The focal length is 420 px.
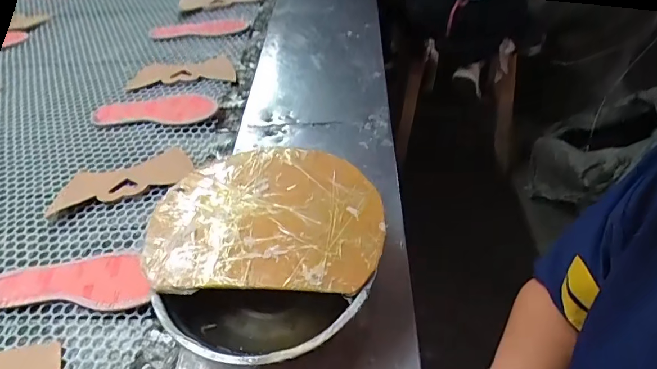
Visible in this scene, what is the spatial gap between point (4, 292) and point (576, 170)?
1.320 m

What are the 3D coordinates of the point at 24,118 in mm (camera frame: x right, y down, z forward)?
(-555, -121, 772)

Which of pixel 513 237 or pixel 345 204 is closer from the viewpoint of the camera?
pixel 345 204

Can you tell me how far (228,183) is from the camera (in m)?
0.485

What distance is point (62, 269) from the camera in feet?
1.732

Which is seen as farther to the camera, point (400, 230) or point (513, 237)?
point (513, 237)

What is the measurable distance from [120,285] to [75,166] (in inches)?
11.12

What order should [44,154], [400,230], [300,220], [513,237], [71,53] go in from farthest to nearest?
1. [513,237]
2. [71,53]
3. [44,154]
4. [400,230]
5. [300,220]

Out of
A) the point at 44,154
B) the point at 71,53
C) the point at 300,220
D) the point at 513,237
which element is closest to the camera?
the point at 300,220

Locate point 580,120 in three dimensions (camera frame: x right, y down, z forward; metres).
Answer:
(0.837, -0.214, 1.402)

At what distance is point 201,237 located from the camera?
0.431m

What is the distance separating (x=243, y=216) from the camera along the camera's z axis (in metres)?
0.447

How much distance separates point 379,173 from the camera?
58.9cm

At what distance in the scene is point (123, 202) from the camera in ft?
1.986

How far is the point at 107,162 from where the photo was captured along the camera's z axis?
2.228ft

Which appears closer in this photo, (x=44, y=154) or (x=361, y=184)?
(x=361, y=184)

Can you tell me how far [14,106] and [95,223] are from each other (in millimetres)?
391

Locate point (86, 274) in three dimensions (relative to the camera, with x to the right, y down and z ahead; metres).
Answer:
(-0.296, 0.110, 0.519)

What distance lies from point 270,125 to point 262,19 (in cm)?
46.7

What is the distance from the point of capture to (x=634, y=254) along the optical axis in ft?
0.836

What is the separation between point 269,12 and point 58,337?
829mm

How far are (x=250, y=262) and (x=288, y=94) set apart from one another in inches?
15.35

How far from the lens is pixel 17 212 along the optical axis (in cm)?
61.1
